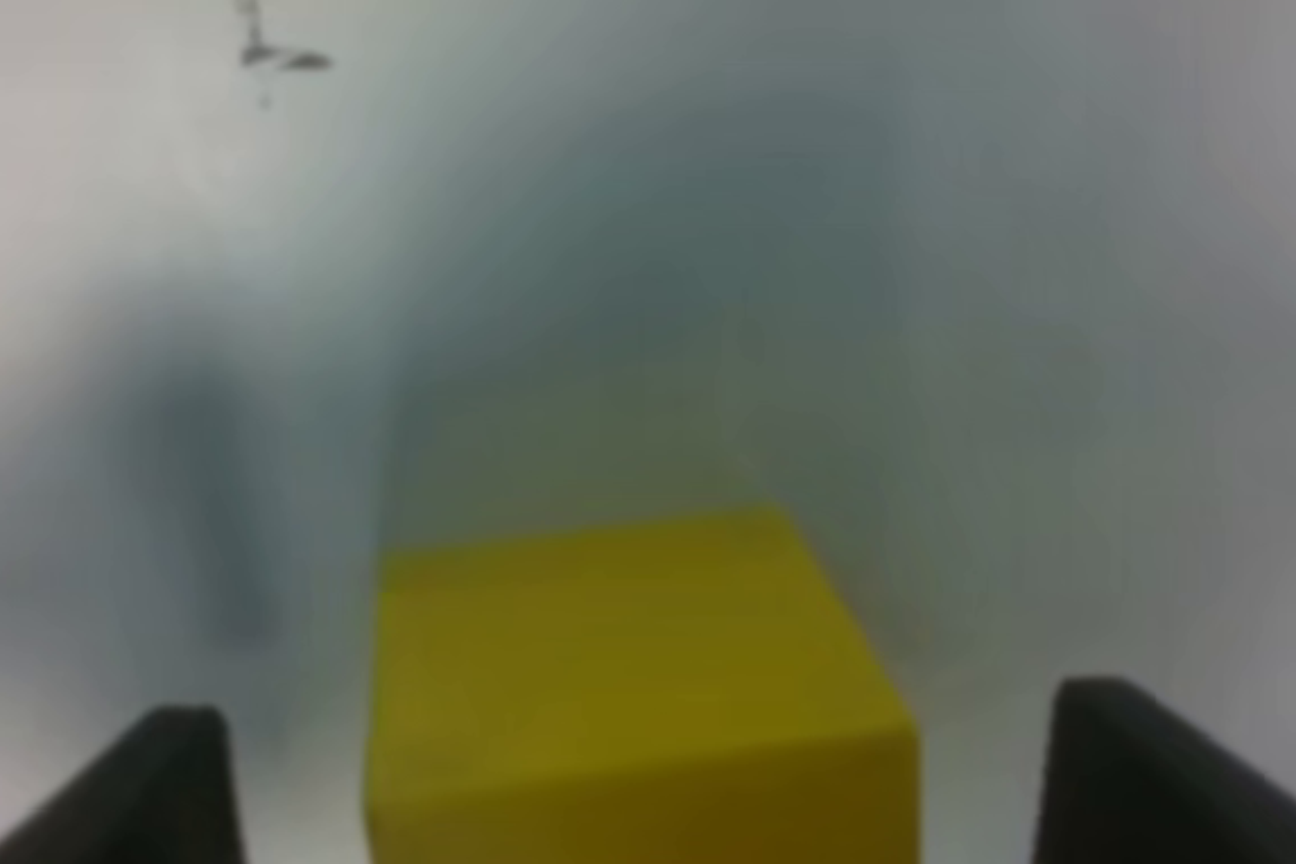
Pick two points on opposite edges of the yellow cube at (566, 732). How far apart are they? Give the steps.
True size: about 4.1 cm
Edge pixels: (372, 732), (914, 732)
Size in the image = 914 - 372 = 542 px
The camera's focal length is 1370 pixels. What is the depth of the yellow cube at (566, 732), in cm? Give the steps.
Distance from the camera = focal length * true size / size in the image = 1370 * 4.1 / 542 = 10.4 cm
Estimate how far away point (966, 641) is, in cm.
14.3
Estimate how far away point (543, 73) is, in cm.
11.9
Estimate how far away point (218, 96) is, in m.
0.12
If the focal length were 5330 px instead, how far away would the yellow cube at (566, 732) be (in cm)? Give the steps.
Distance from the camera = focal length * true size / size in the image = 5330 * 4.1 / 542 = 40.3 cm
